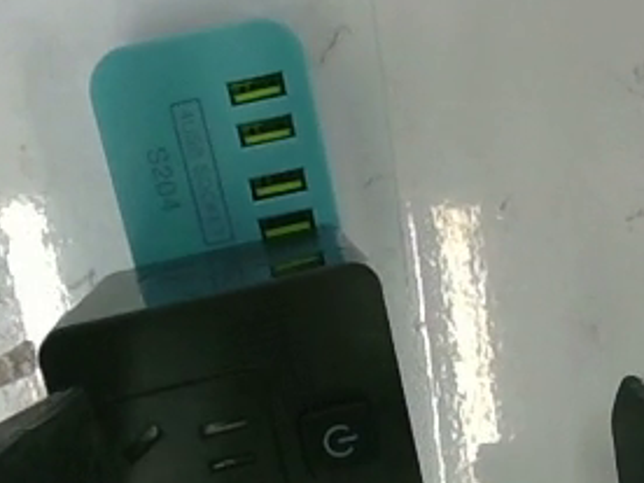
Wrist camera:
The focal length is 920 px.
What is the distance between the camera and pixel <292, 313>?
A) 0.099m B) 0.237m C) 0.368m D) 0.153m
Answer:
D
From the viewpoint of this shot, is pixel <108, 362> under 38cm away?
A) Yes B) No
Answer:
A
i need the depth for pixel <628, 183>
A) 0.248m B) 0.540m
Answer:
A
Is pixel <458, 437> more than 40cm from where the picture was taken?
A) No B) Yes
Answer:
A
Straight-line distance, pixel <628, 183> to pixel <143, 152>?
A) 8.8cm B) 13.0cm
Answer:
B
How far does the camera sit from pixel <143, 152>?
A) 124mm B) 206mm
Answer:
B
